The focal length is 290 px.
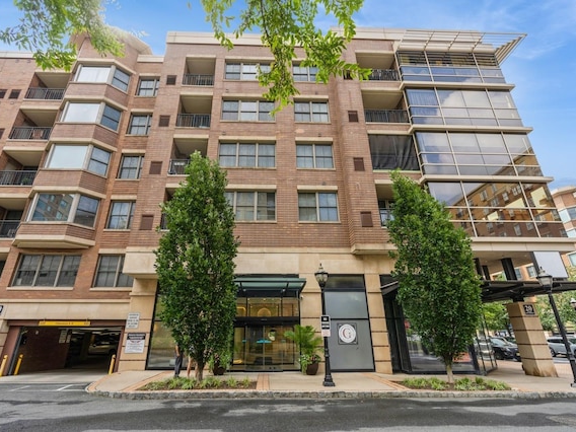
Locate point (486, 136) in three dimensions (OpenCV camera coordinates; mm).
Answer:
(11853, -4781, 18036)

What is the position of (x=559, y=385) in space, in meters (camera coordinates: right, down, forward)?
(10.30, 6.47, 11.58)

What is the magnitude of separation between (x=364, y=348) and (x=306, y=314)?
314 centimetres

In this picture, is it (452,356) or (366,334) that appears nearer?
(452,356)

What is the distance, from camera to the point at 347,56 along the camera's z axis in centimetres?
2012

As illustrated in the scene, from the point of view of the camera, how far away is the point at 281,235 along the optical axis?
15671 millimetres

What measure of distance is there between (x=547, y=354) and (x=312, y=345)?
36.4 feet

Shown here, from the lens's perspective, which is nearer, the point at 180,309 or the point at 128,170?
the point at 180,309

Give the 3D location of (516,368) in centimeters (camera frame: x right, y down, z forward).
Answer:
(1302, 872, 1725)

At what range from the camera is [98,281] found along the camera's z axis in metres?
16.9

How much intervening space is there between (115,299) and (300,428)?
1425cm

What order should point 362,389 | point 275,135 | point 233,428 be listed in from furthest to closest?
point 275,135 > point 362,389 > point 233,428

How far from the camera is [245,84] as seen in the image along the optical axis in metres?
19.6

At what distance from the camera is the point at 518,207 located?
53.5 feet

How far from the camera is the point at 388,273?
15.4 metres

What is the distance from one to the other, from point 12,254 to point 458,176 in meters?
26.4

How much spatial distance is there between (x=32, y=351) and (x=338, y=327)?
18.5 m

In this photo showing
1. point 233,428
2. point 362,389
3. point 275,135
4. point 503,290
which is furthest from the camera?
point 275,135

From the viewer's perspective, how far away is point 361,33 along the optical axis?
21.3 m

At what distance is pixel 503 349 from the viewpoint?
23.6 meters

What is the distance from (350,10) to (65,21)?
5.58m

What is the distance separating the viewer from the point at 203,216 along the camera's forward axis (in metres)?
11.1

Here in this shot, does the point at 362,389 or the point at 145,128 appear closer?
the point at 362,389
